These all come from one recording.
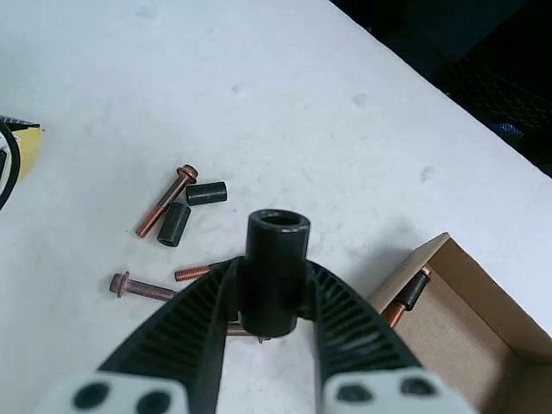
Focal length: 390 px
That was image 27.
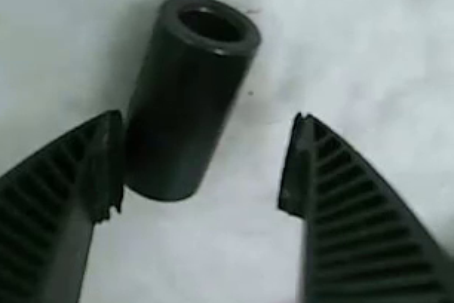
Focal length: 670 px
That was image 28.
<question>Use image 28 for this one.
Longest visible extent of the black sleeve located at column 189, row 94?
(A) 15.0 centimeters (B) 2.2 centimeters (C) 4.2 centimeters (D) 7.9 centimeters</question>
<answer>(C) 4.2 centimeters</answer>
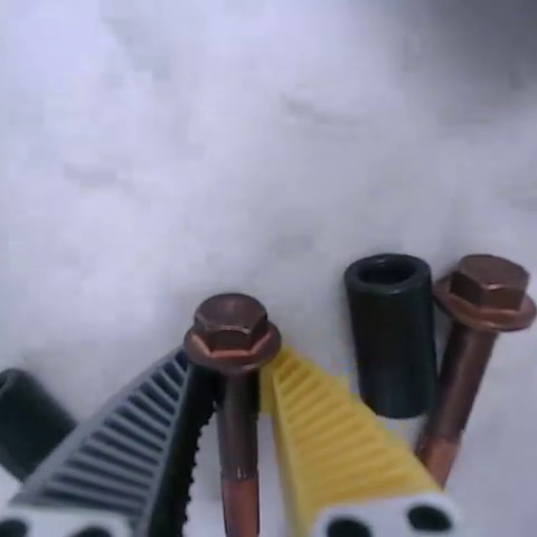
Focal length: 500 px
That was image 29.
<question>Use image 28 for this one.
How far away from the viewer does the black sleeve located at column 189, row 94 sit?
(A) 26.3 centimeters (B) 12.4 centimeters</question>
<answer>(B) 12.4 centimeters</answer>
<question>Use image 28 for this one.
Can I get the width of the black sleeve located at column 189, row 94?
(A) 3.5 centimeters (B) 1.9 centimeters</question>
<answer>(B) 1.9 centimeters</answer>
